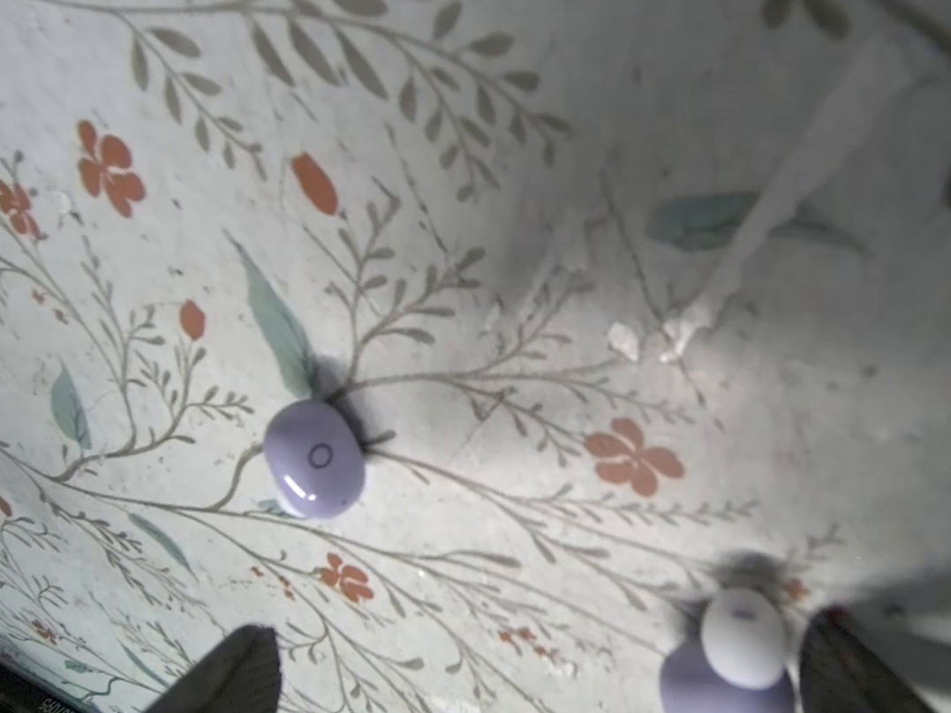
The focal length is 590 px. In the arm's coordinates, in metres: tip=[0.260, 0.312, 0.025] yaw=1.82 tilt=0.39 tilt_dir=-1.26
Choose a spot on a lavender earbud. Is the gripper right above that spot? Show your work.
Lavender earbud: pixel (310, 446)
Spot straight below the gripper: (586, 576)
Gap right in the image ≈ -0.048 m
Gap up in the image ≈ 0.023 m
Image right, in the arm's axes = (cos(yaw), sin(yaw)) = (cos(1.82), sin(1.82)) = (-0.247, 0.969)
Image up, in the arm's axes = (-sin(yaw), cos(yaw)) = (-0.969, -0.247)
Move = gap right × image right + gap up × image up = -0.048 × (-0.247, 0.969) + 0.023 × (-0.969, -0.247) = (-0.010, -0.052) m
Goal = tip + move = (0.260, 0.312) + (-0.010, -0.052) = (0.250, 0.260) m
Distance to move = √((-0.010)² + (-0.052)²) = 0.053 m
Lined up (within 0.02 m)? 0.053 ≥ 0.02, so no
